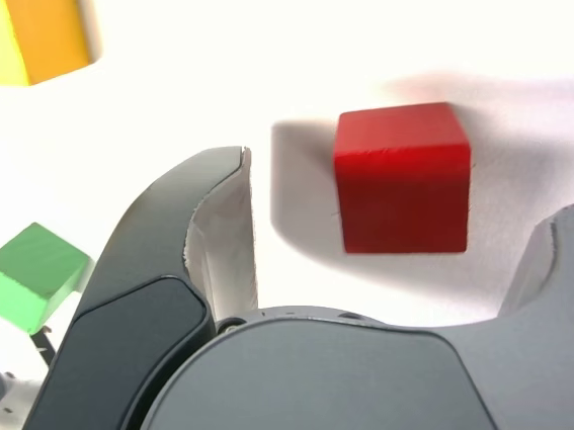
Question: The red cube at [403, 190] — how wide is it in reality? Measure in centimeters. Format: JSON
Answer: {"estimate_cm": 3.9}

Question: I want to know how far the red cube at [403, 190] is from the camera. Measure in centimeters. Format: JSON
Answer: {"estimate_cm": 12.1}

